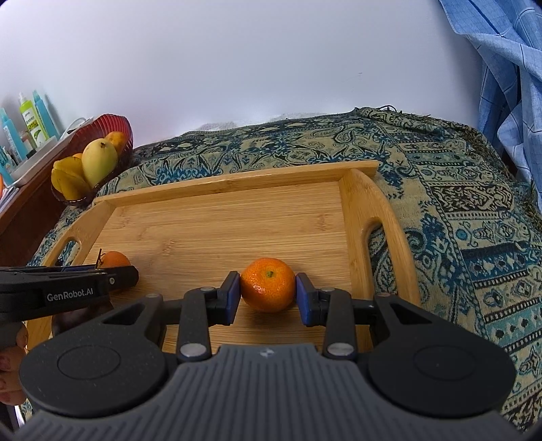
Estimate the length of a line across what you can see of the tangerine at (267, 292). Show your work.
Real size ≈ 3.2 cm
Edges: (267, 257), (267, 312)
Size in pixels = 312 − 257 = 55 px
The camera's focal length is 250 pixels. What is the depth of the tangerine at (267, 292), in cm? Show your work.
Distance = focal length × real size / size in pixels = 250 × 3.2 / 55 = 14.5 cm
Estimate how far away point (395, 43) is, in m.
0.375
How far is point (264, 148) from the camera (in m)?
0.361
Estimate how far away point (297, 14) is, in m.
0.373
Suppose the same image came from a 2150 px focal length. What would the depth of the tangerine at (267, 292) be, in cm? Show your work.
Distance = focal length × real size / size in pixels = 2150 × 3.2 / 55 = 125.1 cm
